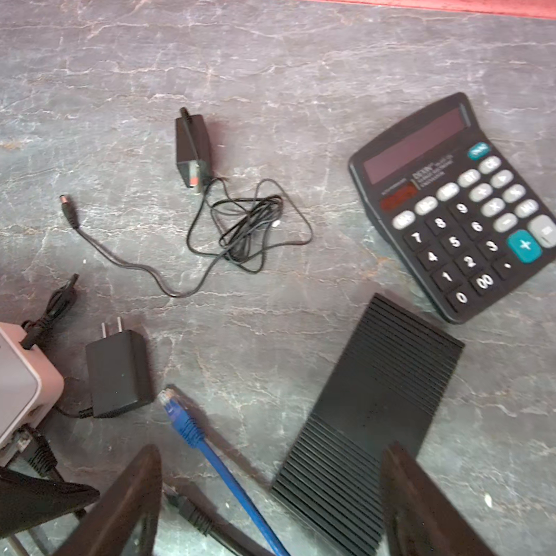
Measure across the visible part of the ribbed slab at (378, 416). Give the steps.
Physical size: about 13.7 cm
Edges: (318, 528), (429, 323)
Size in the image = sqrt((429 - 318)^2 + (528 - 323)^2) = 233 px
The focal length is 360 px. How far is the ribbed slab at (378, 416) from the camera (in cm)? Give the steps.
Distance = focal length * physical size / size in the image = 360 * 13.7 / 233 = 21.2 cm
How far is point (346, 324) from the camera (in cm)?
27.3
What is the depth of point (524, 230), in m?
0.270
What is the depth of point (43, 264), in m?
0.316
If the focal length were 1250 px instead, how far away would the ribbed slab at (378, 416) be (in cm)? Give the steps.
Distance = focal length * physical size / size in the image = 1250 * 13.7 / 233 = 73.5 cm
